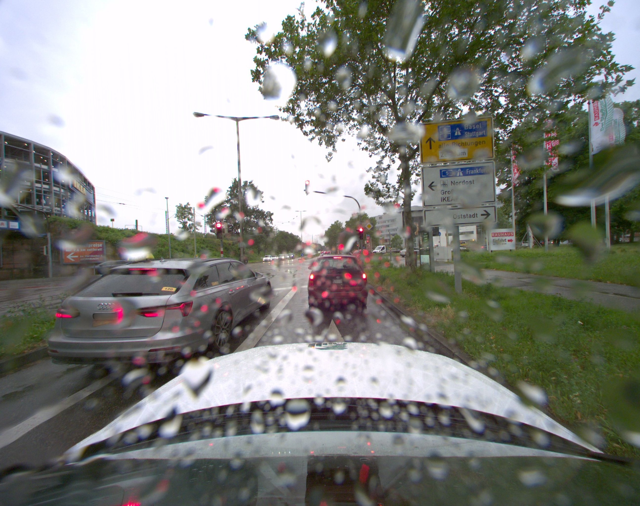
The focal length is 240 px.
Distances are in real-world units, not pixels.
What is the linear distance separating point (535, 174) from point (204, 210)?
229ft

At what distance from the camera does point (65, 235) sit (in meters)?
28.6

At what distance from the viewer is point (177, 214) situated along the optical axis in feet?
147

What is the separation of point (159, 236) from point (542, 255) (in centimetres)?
5422

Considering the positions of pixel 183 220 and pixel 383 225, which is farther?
pixel 183 220

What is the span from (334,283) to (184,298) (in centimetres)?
375

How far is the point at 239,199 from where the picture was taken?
600 inches

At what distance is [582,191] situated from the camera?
30.1 metres

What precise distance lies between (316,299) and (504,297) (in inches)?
188

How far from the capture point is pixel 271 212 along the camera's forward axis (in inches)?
2664

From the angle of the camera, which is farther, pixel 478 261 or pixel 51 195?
pixel 51 195

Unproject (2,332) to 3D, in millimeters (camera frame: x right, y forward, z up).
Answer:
(-5184, 3851, -1280)

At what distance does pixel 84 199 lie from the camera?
7450 cm

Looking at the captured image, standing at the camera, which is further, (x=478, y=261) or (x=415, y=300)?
(x=478, y=261)

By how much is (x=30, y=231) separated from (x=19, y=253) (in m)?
2.63

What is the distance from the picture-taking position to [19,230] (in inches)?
1013

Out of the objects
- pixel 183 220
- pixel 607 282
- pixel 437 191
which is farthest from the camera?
pixel 183 220

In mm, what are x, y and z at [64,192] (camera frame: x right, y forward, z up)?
(-67058, 61861, 15118)

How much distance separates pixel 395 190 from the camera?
7047mm

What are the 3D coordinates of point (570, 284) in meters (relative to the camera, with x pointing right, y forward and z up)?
(8.23, 8.01, -1.09)

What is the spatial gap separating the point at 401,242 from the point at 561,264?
1003 centimetres

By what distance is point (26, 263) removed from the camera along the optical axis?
88.3ft

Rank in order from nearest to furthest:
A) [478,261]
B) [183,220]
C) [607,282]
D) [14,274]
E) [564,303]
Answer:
1. [564,303]
2. [607,282]
3. [478,261]
4. [14,274]
5. [183,220]
